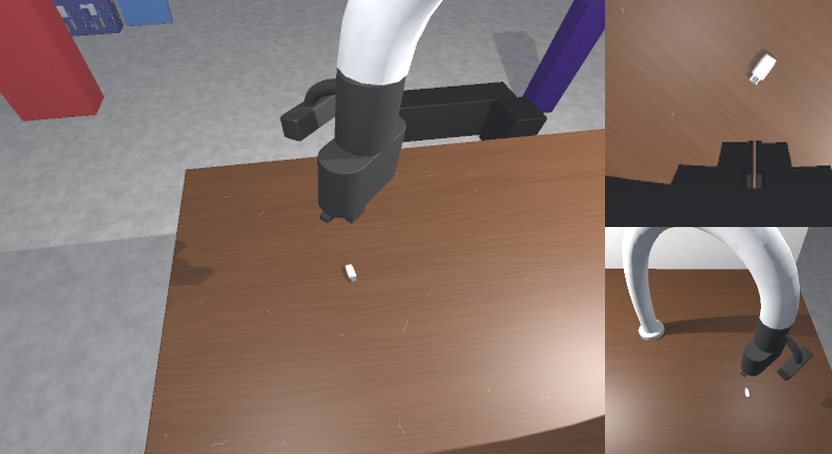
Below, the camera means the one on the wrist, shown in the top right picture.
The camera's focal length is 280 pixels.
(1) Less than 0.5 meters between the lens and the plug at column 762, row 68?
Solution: Yes
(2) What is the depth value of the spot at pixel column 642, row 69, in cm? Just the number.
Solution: 25.8
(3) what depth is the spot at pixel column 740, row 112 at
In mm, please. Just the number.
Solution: 264
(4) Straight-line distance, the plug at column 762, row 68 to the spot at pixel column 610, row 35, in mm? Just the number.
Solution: 145
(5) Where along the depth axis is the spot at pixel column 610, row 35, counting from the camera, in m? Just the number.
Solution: 0.249
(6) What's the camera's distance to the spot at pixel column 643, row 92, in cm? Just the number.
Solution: 26.8
